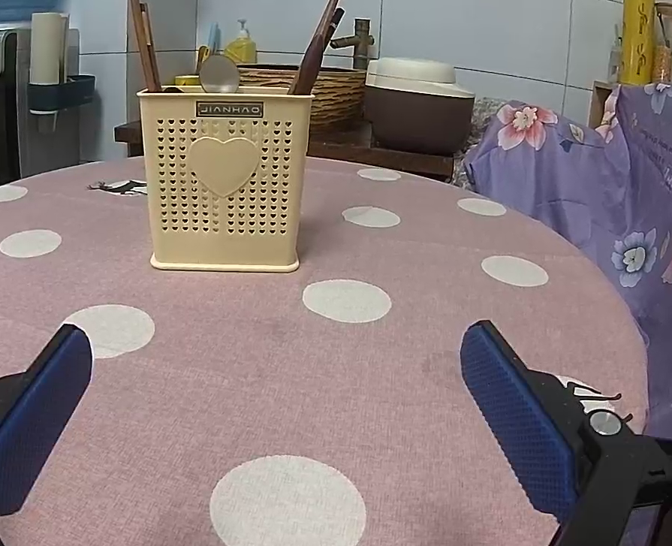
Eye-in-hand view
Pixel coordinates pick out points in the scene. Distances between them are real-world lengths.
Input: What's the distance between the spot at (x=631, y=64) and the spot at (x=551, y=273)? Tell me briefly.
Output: Best guess: 0.930 m.
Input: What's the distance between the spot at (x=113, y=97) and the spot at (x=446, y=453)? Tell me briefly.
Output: Best guess: 1.119 m.
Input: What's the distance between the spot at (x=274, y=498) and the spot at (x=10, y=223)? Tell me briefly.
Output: Best guess: 0.434 m.
